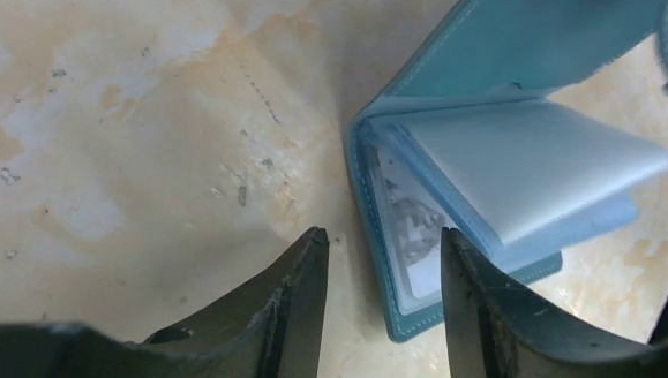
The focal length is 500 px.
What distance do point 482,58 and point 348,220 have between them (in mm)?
71

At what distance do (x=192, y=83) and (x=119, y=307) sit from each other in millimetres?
66

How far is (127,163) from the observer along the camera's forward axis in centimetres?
14.2

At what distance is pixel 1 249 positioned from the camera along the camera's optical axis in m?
0.129

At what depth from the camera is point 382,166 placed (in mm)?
171

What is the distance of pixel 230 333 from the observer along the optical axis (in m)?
0.077

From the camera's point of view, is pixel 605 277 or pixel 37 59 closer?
pixel 37 59

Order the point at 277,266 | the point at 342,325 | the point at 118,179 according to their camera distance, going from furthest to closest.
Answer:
the point at 342,325, the point at 118,179, the point at 277,266

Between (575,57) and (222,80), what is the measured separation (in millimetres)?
116

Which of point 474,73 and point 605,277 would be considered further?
point 605,277

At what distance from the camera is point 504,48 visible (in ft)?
0.466

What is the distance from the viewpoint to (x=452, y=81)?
0.152m

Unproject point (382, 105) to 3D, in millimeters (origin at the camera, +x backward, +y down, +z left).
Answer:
(-159, -27, -16)

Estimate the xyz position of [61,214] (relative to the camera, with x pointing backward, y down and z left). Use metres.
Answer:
(-0.135, 0.007, 0.069)

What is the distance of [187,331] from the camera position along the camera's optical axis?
0.078 m

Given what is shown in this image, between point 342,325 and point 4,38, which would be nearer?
point 4,38

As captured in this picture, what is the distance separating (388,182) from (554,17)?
0.074m

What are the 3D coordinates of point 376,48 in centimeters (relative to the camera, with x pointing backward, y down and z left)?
(-18.2, -5.2, -1.6)

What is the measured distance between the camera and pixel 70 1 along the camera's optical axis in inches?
5.37

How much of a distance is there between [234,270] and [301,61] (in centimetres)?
7.1

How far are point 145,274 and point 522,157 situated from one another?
11.6 cm

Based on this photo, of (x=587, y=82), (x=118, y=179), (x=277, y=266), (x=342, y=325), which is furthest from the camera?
(x=587, y=82)

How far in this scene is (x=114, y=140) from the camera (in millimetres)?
141
